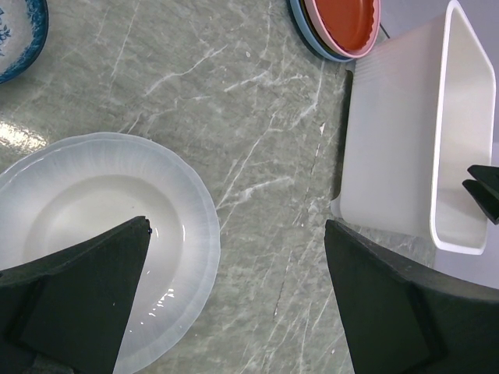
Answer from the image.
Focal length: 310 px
[INFO] fingertip-nearest of the white plate at 87,183, the small blue-patterned bowl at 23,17: white plate
